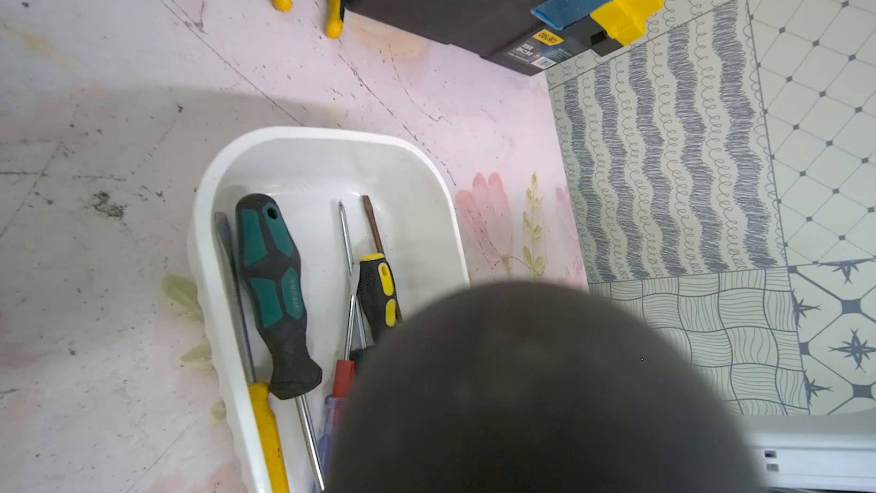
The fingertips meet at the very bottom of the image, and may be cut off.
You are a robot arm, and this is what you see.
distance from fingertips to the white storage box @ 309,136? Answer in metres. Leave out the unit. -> 0.165
